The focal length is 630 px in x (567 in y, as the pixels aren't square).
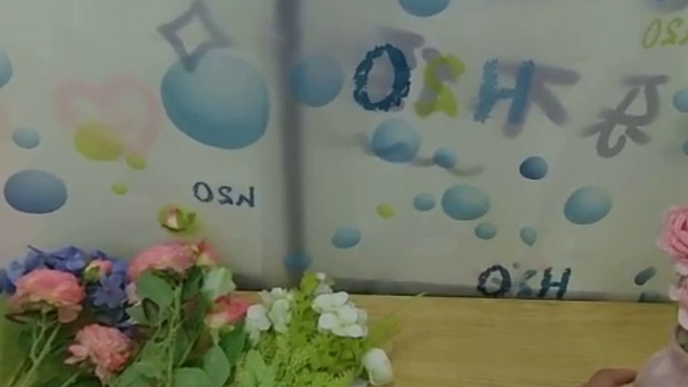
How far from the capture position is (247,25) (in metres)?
0.630

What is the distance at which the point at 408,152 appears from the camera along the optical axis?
73.9 centimetres

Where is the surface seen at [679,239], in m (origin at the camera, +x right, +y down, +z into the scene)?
(0.249, 0.038, 0.457)

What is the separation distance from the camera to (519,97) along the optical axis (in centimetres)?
68.2

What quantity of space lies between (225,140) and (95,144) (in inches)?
6.02

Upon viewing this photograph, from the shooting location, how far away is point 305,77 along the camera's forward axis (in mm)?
662

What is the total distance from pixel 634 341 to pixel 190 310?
1.777 feet

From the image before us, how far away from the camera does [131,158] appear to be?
2.457 feet

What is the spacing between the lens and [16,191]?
2.430 feet

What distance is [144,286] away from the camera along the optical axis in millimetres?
706

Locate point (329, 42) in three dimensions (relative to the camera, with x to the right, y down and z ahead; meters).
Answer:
(-0.014, -0.172, 0.648)

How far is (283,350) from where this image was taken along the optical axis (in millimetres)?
661

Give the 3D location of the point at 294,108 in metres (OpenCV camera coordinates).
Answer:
(-0.054, -0.102, 0.686)

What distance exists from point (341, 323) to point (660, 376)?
0.308m

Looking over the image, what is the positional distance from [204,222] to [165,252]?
0.281 feet

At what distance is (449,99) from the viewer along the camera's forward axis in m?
0.702
